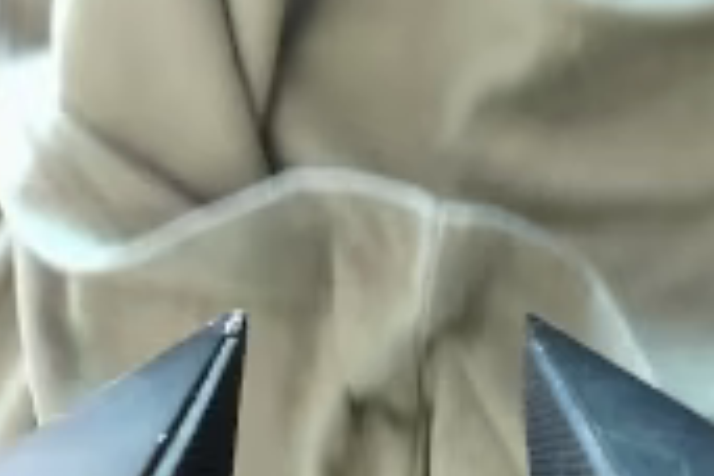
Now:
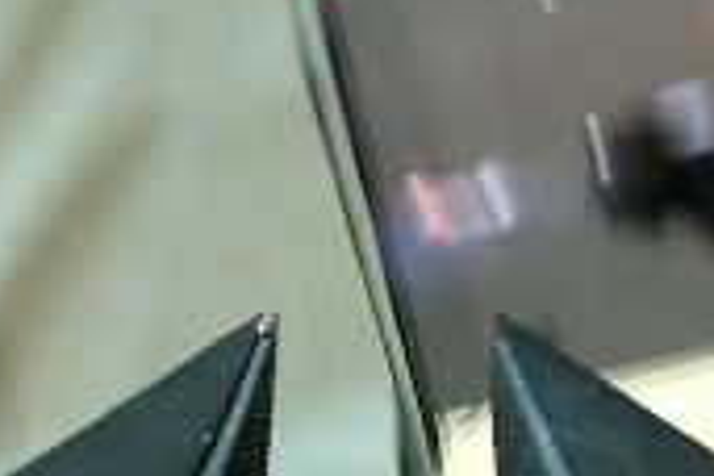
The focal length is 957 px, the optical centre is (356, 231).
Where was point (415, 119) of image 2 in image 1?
out of view
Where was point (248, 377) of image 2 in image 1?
on the gripper
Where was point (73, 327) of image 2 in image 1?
out of view
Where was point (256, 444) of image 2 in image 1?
on the gripper
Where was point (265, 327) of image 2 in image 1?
on the gripper
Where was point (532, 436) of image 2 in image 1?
on the gripper
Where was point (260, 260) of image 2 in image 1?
out of view
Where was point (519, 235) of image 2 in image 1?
out of view
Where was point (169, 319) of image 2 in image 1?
out of view
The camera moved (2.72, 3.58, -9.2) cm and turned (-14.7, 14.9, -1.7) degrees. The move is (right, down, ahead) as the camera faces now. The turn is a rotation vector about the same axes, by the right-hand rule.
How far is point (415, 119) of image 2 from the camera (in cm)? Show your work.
Same point in image 1: out of view, so can't triangulate
Estimated depth ≈ 27.9 cm
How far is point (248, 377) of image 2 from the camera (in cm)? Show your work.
Same point in image 1: it moves with the camera, so can't triangulate
Estimated depth ≈ 14.0 cm
